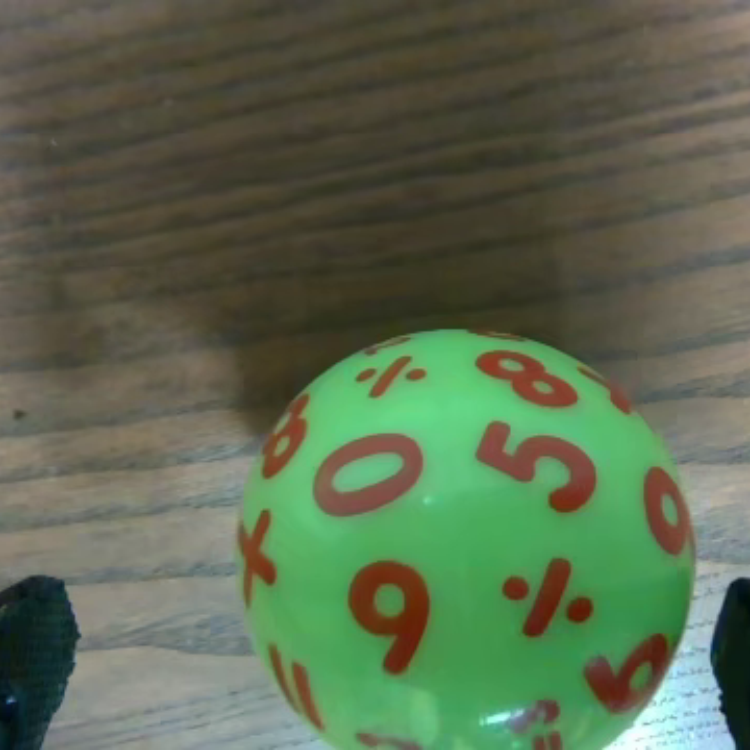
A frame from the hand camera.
The alignment correction needed for the green ball at (467, 548) in the gripper frame is 0.010 metres to the right and 0.024 metres up.
